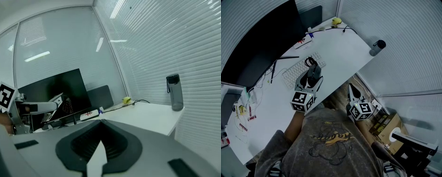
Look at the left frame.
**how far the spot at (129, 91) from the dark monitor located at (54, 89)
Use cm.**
approx 78.8 centimeters

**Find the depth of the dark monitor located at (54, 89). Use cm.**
Somewhere near 46.1 centimeters.

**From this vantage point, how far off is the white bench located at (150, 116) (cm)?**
It's about 40.0 centimeters away.

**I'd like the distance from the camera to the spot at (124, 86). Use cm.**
About 88.1 centimeters from the camera.

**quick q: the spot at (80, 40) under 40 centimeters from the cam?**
nope

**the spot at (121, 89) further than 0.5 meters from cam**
yep

